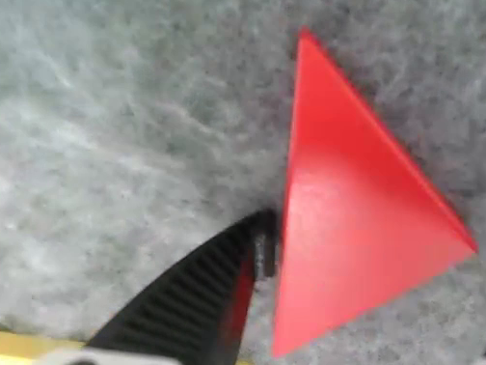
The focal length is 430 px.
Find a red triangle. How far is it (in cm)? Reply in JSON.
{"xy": [369, 229], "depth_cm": 10.8}
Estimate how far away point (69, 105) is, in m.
0.101
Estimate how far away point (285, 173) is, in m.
0.109
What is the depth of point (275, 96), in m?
0.099
